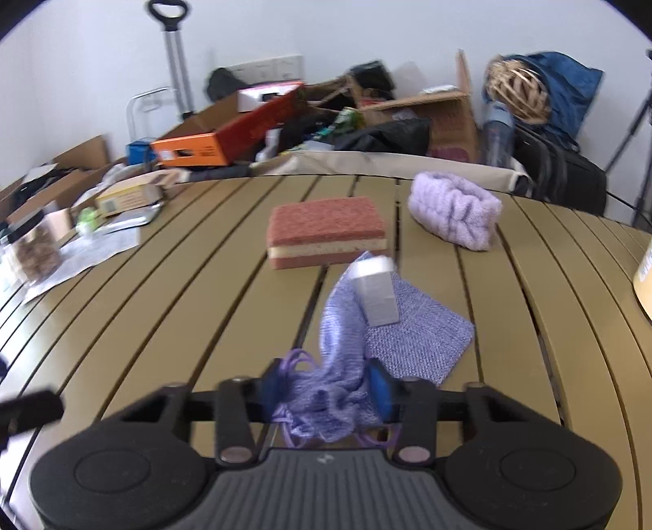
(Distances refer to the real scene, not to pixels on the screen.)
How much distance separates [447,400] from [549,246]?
30.5cm

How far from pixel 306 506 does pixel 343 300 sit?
0.130 metres

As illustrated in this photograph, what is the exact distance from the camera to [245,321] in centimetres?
22.0

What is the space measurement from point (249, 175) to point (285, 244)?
13.62 inches

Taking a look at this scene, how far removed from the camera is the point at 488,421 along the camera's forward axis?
0.066 metres

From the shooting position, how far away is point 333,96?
706mm

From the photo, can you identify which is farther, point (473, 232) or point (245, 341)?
point (473, 232)

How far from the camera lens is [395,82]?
67.3cm

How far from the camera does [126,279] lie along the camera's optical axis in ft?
0.909

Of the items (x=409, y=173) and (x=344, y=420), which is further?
(x=409, y=173)

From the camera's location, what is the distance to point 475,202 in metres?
0.245

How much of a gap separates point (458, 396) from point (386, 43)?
3.338ft

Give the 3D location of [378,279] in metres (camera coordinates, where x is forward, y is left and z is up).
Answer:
(0.173, -0.029, 0.008)

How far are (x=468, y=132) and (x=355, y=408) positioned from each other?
0.587m

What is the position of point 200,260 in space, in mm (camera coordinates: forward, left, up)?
(291, 131, 35)

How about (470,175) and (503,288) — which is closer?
(503,288)

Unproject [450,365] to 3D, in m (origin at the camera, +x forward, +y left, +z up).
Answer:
(0.165, -0.072, -0.042)

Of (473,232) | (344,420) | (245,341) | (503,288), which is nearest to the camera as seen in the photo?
(344,420)

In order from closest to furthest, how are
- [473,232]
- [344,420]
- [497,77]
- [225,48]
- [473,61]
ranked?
[344,420], [473,232], [497,77], [473,61], [225,48]

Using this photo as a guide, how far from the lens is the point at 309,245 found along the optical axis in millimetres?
252

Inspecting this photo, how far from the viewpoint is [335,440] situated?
0.119 m

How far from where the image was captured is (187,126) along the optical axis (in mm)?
615

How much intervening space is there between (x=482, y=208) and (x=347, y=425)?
0.225 meters
